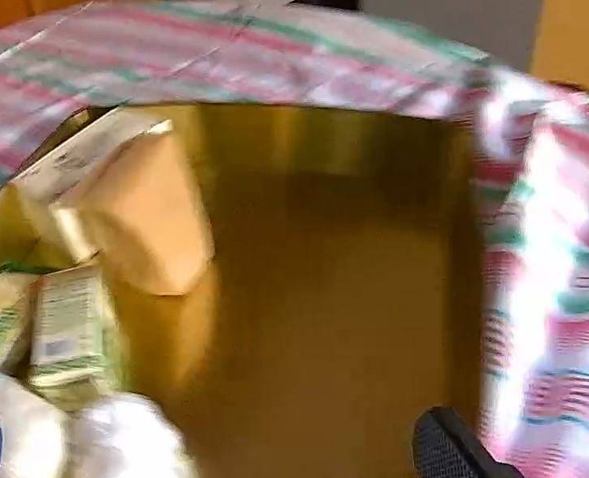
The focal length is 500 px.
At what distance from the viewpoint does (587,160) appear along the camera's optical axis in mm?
345

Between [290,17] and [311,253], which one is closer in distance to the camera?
[311,253]

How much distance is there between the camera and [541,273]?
263 mm

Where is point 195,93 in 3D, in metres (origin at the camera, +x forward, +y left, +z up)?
(0.430, 0.087, 0.133)

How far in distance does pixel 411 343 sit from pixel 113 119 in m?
0.236

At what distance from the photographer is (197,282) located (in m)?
0.274

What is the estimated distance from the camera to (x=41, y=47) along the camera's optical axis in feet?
1.912

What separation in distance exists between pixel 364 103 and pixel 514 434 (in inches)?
11.23

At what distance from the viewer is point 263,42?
1.610 ft

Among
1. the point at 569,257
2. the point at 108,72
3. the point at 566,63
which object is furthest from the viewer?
the point at 566,63

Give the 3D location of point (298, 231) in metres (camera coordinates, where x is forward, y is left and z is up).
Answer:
(0.300, -0.003, 0.005)

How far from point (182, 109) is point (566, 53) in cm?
76.5

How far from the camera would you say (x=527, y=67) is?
819 millimetres

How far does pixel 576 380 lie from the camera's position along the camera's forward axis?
8.69 inches

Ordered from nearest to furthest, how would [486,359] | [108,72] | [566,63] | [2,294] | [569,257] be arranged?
[486,359] < [2,294] < [569,257] < [108,72] < [566,63]

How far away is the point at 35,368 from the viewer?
192mm

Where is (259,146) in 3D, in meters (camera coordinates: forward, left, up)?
(0.335, 0.023, 0.063)

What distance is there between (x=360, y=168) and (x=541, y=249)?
0.421 ft

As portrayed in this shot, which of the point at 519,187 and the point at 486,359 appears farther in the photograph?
the point at 519,187

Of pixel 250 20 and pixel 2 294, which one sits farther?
pixel 250 20

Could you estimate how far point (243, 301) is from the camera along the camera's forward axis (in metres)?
0.264

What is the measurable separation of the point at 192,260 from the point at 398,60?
0.305 metres

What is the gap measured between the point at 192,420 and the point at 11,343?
0.101 meters
